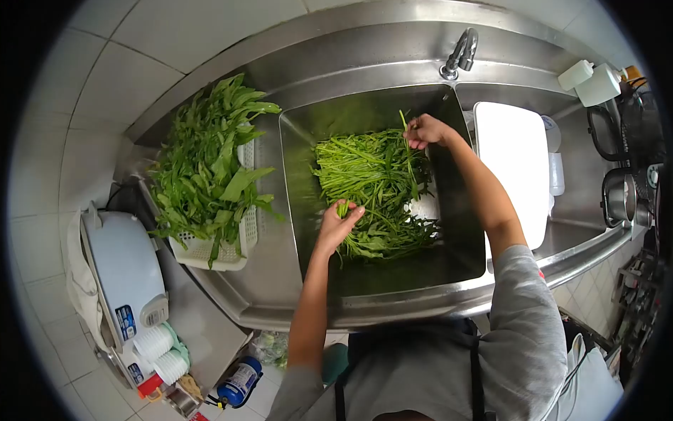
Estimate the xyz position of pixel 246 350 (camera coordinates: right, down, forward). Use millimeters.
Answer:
(-606, 921, 1137)

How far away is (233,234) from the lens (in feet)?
1.24

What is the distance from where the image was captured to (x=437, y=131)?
14.93 inches

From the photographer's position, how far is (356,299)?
454mm

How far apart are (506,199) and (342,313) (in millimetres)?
412

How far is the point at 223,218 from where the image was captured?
338mm

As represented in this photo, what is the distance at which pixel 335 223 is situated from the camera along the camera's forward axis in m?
0.42

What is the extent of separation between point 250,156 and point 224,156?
14.2 centimetres

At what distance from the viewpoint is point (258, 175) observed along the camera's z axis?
0.36 m

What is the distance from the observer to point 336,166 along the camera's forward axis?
2.328 feet

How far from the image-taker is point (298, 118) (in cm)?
64.7

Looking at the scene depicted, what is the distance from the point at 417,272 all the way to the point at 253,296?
0.53 m

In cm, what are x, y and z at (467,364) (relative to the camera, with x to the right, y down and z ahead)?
(14.5, 17.1, 16.3)

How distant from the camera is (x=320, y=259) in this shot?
39.6 centimetres

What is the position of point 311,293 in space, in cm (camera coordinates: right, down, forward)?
(-4.6, 14.8, 37.0)

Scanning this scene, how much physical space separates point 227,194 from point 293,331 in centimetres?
26.0
